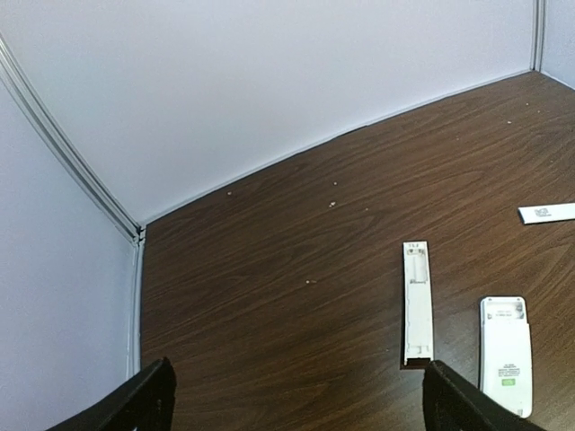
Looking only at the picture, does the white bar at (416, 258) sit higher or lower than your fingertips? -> In the picture, the white bar at (416, 258) appears higher than the fingertips.
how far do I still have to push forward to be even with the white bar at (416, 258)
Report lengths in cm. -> The axial distance from the jaws to the white bar at (416, 258) is 23.4 cm.
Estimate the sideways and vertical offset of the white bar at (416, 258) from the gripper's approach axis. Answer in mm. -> The in-plane displacement from the gripper axis to the white bar at (416, 258) amounts to 141 mm to the right and 91 mm down.
